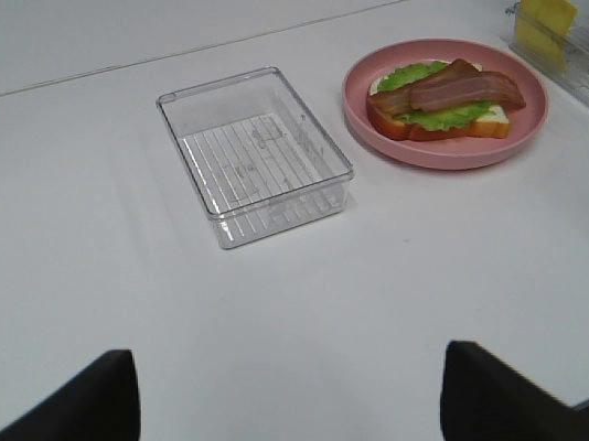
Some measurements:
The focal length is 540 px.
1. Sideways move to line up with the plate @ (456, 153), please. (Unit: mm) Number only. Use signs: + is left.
-166
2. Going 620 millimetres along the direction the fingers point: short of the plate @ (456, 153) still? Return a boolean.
false
